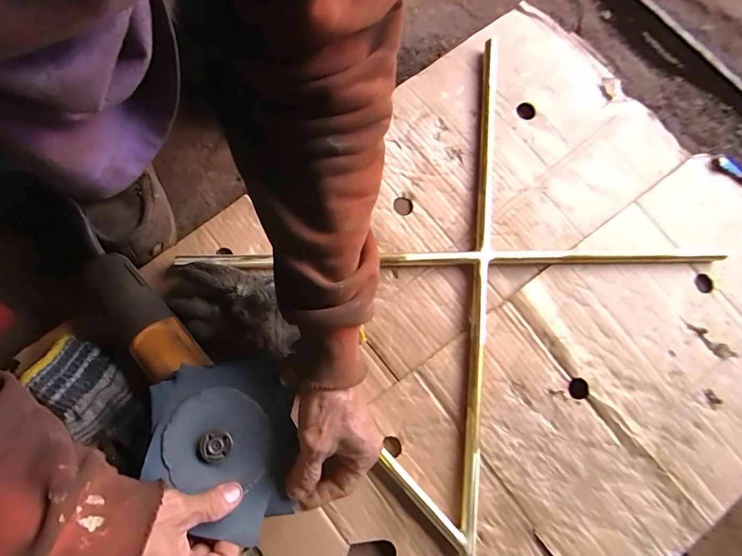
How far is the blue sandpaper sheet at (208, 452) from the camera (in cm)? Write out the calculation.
Edges: (240, 360), (240, 547)
True span ~ 17.1 cm
Span in the image = 547 - 360 = 187 px
Focal length ~ 400 px
Distance from the camera = focal length * true span / span in the image = 400 * 17.1 / 187 = 36.6 cm
